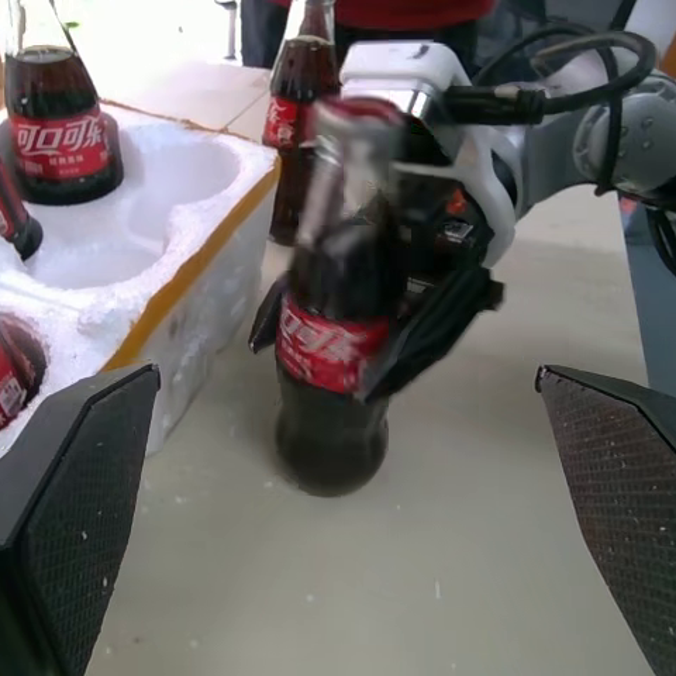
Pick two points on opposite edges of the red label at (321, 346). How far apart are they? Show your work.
Physical span ≈ 4.0 cm
Edges: (277, 337), (371, 357)
Span in the image = sqrt((371 - 277)^2 + (357 - 337)^2) = 96 px
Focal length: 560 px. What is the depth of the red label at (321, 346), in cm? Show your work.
Distance = focal length * physical span / span in the image = 560 * 4.0 / 96 = 23.3 cm
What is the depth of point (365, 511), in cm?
26.3
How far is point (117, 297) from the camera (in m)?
0.218
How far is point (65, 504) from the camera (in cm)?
6.6
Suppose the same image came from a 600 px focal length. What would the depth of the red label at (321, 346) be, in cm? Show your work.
Distance = focal length * physical span / span in the image = 600 * 4.0 / 96 = 25.0 cm
